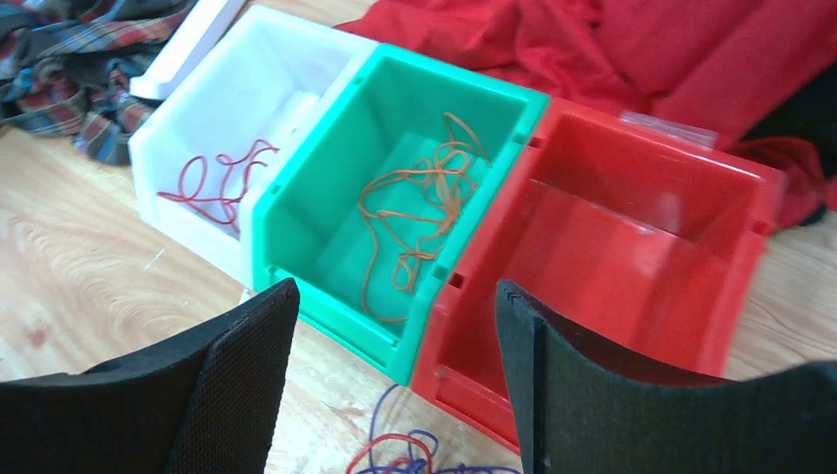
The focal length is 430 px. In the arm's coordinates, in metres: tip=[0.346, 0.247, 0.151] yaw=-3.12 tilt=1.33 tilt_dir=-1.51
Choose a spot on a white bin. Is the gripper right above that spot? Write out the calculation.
White bin: pixel (260, 91)
Going straight down, the gripper lands at: (426, 336)
Offset right in the image ≈ -0.141 m
Offset up in the image ≈ 0.216 m
Image right, in the arm's axes = (cos(yaw), sin(yaw)) = (cos(-3.12), sin(-3.12)) = (-1.000, -0.022)
Image up, in the arm's axes = (-sin(yaw), cos(yaw)) = (0.022, -1.000)
Move = offset right · image right + offset up · image up = -0.141 · (-1.000, -0.022) + 0.216 · (0.022, -1.000) = (0.146, -0.213) m
Target = tip + move = (0.346, 0.247) + (0.146, -0.213) = (0.492, 0.034) m
Length of the move = √(0.146² + (-0.213)²) = 0.258 m
Lined up (within 0.02 m)? 0.258 ≥ 0.02, so no
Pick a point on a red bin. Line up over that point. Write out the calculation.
Red bin: pixel (626, 227)
Going straight down, the gripper lands at: (426, 336)
Offset right in the image ≈ 0.127 m
Offset up in the image ≈ 0.081 m
Image right, in the arm's axes = (cos(yaw), sin(yaw)) = (cos(-3.12), sin(-3.12)) = (-1.000, -0.022)
Image up, in the arm's axes = (-sin(yaw), cos(yaw)) = (0.022, -1.000)
Move = offset right · image right + offset up · image up = 0.127 · (-1.000, -0.022) + 0.081 · (0.022, -1.000) = (-0.125, -0.084) m
Target = tip + move = (0.346, 0.247) + (-0.125, -0.084) = (0.221, 0.163) m
Length of the move = √((-0.125)² + (-0.084)²) = 0.151 m
Lined up to begin with (within 0.02 m)? 0.151 ≥ 0.02, so no
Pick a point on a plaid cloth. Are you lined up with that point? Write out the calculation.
Plaid cloth: pixel (79, 44)
Going straight down, the gripper lands at: (426, 336)
Offset right in the image ≈ -0.310 m
Offset up in the image ≈ 0.273 m
Image right, in the arm's axes = (cos(yaw), sin(yaw)) = (cos(-3.12), sin(-3.12)) = (-1.000, -0.022)
Image up, in the arm's axes = (-sin(yaw), cos(yaw)) = (0.022, -1.000)
Move = offset right · image right + offset up · image up = -0.310 · (-1.000, -0.022) + 0.273 · (0.022, -1.000) = (0.316, -0.266) m
Target = tip + move = (0.346, 0.247) + (0.316, -0.266) = (0.662, -0.019) m
Length of the move = √(0.316² + (-0.266)²) = 0.413 m
Lined up (within 0.02 m)? 0.413 ≥ 0.02, so no
